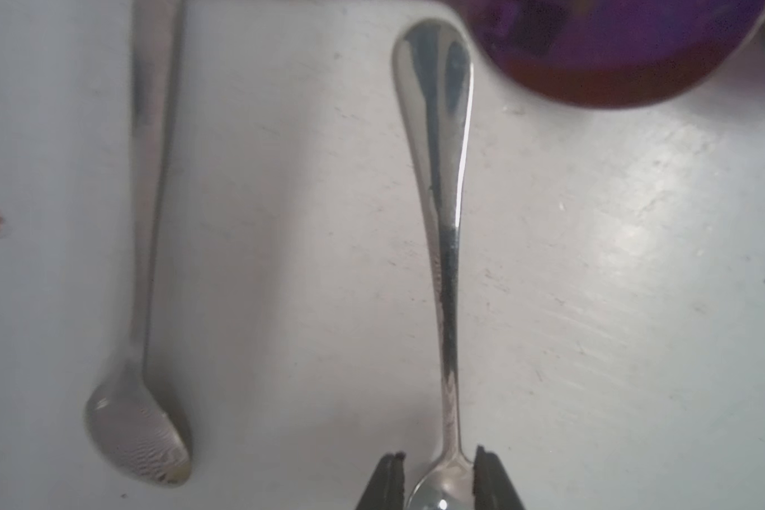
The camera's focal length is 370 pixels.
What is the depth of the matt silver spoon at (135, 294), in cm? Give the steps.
True size: about 14.8 cm
Edges: (132, 4), (138, 478)
Apparent size = sqrt((138 - 132)^2 + (478 - 4)^2) = 474 px
Distance from the camera = focal length * true size / apparent size = 370 * 14.8 / 474 = 11.6 cm
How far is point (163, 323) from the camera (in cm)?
12.1
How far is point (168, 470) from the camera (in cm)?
13.7
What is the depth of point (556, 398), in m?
0.11
